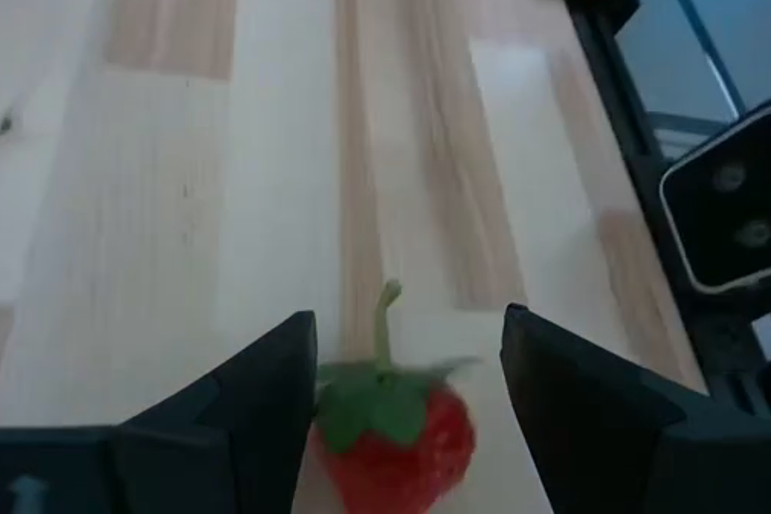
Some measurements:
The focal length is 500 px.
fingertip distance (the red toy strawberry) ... 2 cm
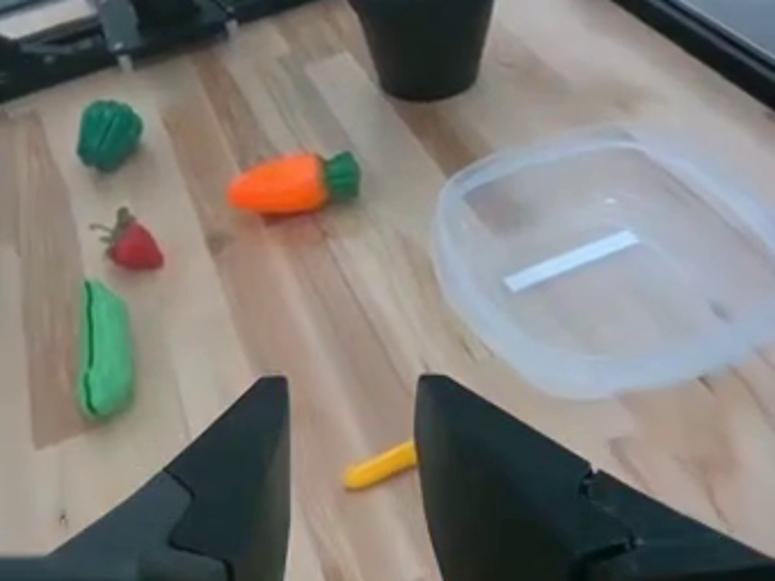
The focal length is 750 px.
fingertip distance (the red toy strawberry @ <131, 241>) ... 41 cm
